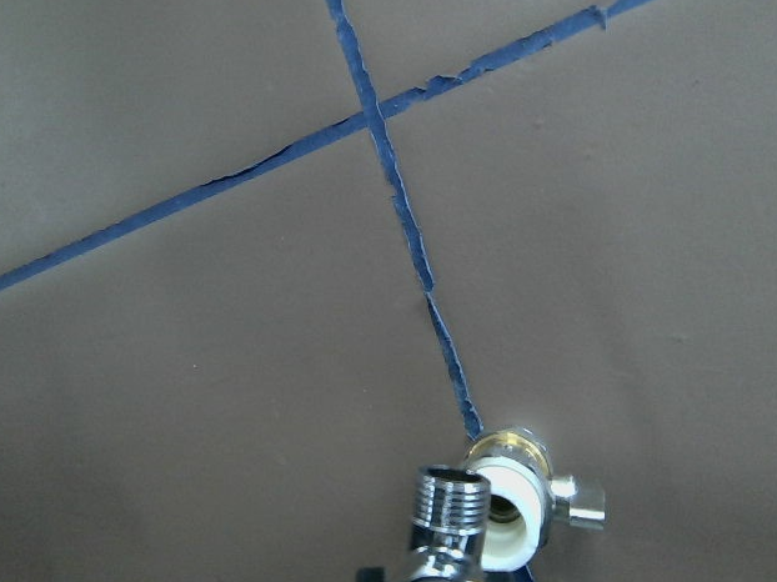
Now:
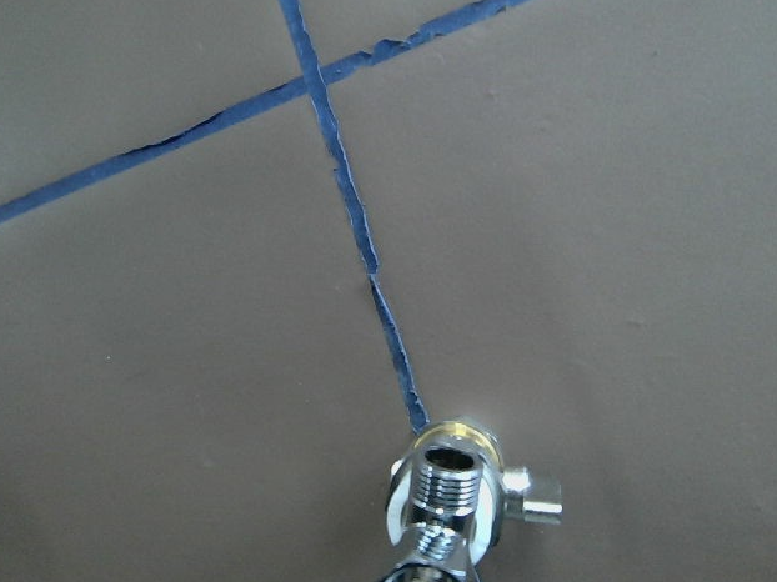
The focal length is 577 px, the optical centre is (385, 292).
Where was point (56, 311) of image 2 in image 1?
[148, 325]
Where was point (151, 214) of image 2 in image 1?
[229, 238]
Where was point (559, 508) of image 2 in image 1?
[602, 515]
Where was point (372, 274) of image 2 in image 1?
[429, 292]
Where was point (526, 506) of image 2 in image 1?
[572, 512]
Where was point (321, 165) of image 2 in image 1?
[381, 193]
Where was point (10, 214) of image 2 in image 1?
[106, 239]
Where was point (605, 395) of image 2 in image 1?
[649, 405]
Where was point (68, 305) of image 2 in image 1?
[158, 320]
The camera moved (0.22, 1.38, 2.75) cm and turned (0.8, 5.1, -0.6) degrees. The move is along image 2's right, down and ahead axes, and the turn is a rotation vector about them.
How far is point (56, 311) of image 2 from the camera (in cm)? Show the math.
In image 1: (148, 325)
Lens distortion: small
Corrected for the turn = (148, 325) rotated by (-0.8, -5.1, 0.6) degrees = (85, 332)
Disparity in x = 85 - 56 = 29 px
Pixels from centre = 85 - 385 = -300 px
Depth = (focal length * move right - pixels from centre * move ahead) / disparity = (577 * 0.22 - (-300) * 2.75) / 29 = (126.94 - (-825)) / 29 = 951.94 / 29 = 32.8 cm
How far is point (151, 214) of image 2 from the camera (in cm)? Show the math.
In image 1: (229, 238)
Lens distortion: small
Corrected for the turn = (229, 238) rotated by (-0.8, -5.1, 0.6) degrees = (173, 243)
Disparity in y = 243 - 214 = 29 px
Pixels from centre = 243 - 292 = -49 px
Depth = (focal length * move down - pixels from centre * move ahead) / disparity = (577 * 1.38 - (-49) * 2.75) / 29 = (796.26 - (-134.75)) / 29 = 931.01 / 29 = 32.1 cm
